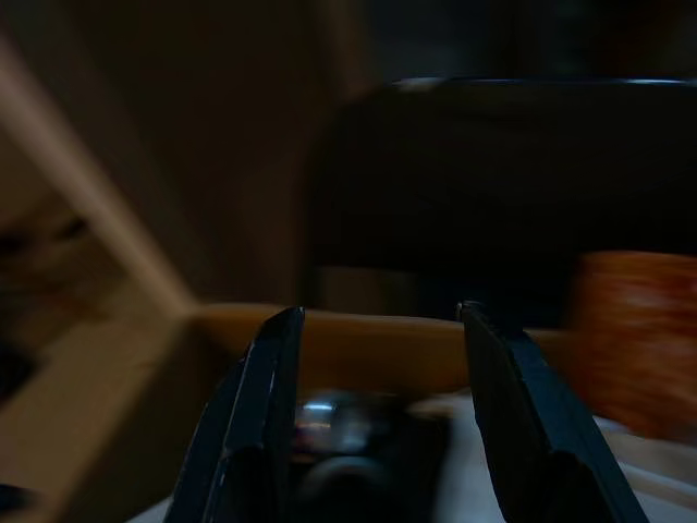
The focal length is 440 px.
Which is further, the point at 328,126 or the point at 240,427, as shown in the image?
the point at 328,126

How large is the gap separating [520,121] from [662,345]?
16.4cm

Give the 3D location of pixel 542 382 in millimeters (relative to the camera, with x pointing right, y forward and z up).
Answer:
(32, 73, -21)

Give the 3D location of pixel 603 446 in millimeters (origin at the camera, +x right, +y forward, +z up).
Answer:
(39, 67, -29)

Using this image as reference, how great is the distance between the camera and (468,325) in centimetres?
10.4

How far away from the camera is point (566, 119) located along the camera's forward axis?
11.34 inches

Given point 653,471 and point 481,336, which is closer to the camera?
point 481,336

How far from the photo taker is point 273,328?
0.089 metres

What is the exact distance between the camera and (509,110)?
1.005ft

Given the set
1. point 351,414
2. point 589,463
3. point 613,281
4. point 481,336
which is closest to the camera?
point 589,463

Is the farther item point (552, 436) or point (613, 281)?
point (613, 281)

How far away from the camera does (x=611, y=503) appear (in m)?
0.063

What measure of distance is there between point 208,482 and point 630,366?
0.761 feet

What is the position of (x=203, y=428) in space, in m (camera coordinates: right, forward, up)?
(-0.023, 0.071, -0.028)

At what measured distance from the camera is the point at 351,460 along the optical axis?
1.099 feet

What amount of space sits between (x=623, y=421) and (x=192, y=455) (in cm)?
22.1

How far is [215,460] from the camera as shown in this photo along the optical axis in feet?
0.209

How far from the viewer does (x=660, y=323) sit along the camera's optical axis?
8.94 inches

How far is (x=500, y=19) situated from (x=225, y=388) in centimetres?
101.3

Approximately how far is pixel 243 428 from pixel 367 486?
294 mm

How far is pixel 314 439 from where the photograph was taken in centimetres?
34.9

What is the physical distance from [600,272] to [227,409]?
25.9cm

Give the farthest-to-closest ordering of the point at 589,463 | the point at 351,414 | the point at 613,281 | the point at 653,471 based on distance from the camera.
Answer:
the point at 351,414
the point at 613,281
the point at 653,471
the point at 589,463
